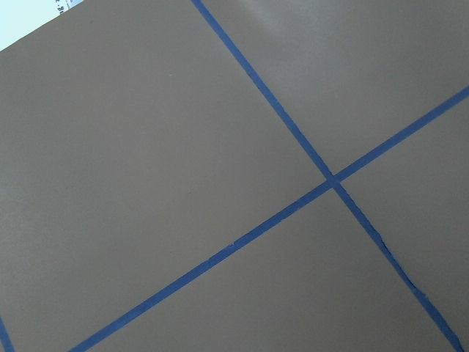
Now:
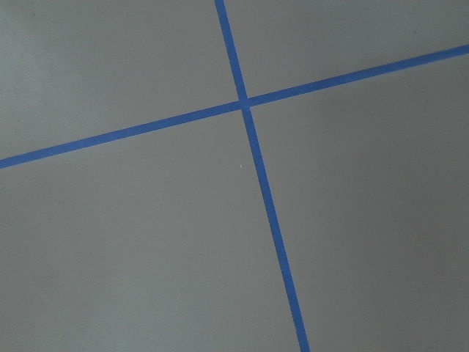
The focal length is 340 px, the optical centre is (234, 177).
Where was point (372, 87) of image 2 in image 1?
[164, 309]
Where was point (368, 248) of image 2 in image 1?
out of view
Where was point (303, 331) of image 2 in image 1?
out of view
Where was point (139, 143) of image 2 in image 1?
out of view
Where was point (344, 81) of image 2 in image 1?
[136, 312]
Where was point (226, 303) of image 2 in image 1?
out of view
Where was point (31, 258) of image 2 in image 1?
out of view
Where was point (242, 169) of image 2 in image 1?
out of view
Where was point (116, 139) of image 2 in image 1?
out of view
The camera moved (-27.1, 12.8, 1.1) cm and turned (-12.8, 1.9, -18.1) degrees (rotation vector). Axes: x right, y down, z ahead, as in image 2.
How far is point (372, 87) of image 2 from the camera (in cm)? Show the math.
In image 1: (164, 309)
Lens distortion: small
Corrected for the turn = (164, 309) rotated by (12.8, -1.9, 18.1) degrees = (132, 201)
Shift in x = 132 - 372 = -240 px
Pixels from centre = 132 - 234 = -102 px
Depth = (focal length × move right - pixels from centre × move ahead) / shift = (340 × (-27.1) - (-102) × 1.1) / (-240) = (-9214 - (-112.2)) / (-240) = -9101.8 / (-240) = 37.9 cm
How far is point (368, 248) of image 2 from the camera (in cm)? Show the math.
In image 1: out of view, so can't triangulate
Depth by eye ≈ 37.8 cm
